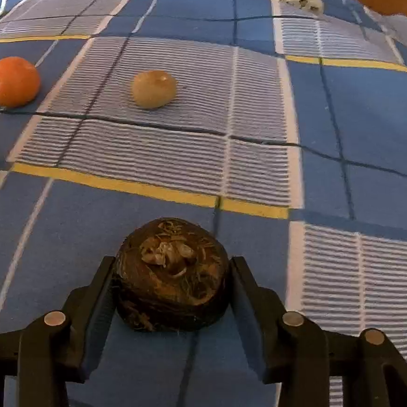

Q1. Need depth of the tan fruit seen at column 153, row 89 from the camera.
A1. 17.1 centimetres.

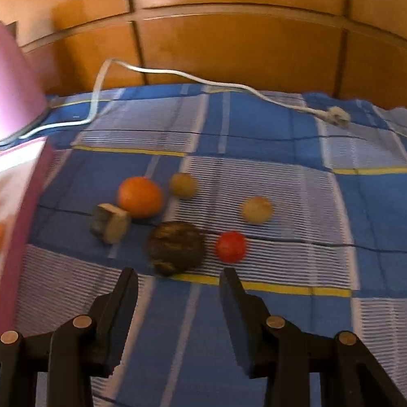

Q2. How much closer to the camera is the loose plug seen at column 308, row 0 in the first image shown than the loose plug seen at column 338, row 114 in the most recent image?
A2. 4.9 centimetres.

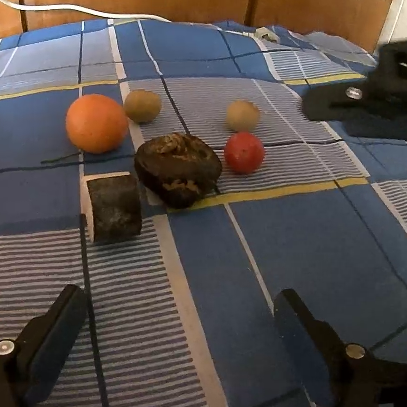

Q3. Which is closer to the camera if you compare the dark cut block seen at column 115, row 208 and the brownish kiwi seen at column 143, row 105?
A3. The dark cut block.

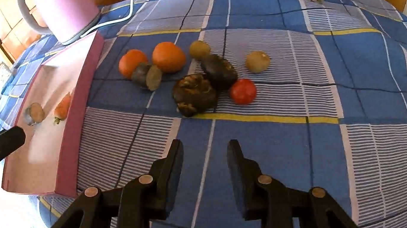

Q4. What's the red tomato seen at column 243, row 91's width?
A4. 2.7 centimetres.

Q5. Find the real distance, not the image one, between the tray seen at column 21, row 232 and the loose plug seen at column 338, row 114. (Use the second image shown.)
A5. 43.8 centimetres.

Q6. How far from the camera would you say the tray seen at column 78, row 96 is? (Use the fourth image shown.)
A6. 20.1 centimetres.

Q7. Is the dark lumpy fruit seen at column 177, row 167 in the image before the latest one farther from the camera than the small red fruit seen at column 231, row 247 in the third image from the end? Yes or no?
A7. No.

